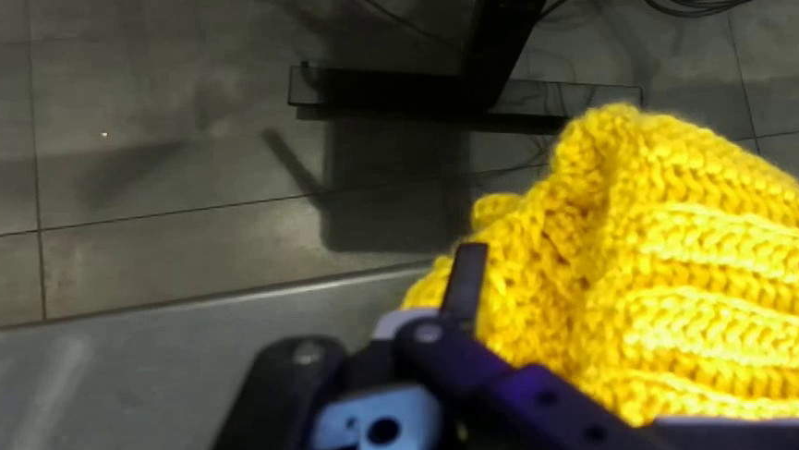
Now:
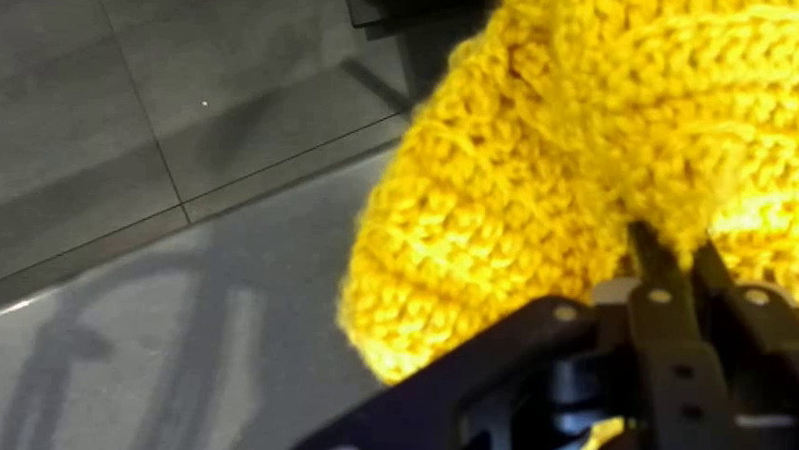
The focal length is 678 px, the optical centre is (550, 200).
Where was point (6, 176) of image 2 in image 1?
out of view
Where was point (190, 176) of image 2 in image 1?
[60, 204]
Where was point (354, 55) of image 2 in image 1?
[277, 129]
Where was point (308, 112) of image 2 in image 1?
[213, 170]
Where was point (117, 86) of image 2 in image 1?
[11, 92]
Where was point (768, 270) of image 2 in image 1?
hidden
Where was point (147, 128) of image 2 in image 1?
[29, 143]
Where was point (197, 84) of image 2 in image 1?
[102, 113]
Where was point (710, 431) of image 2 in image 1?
on the gripper
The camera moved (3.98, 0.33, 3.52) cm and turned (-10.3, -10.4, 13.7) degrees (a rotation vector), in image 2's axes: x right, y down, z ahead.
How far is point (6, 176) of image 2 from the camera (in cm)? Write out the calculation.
Match in image 1: out of view, so can't triangulate
Depth by eye ≈ 110.9 cm
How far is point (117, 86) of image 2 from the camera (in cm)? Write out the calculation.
Match in image 1: (11, 92)
Lens distortion: small
Without the rotation = (11, 92) rotated by (10.3, 10.4, -13.7) degrees = (154, 91)
Parallax in x = 154 − 117 = 37 px
Pixels from centre = 154 − 550 = -396 px
Depth = (focal length × move right − pixels from centre × move ahead) ÷ parallax = (678 × 3.98 − (-396) × 3.52) ÷ 37 = (2698.44 − (-1393.92)) ÷ 37 = 4092.36 ÷ 37 = 110.6 cm
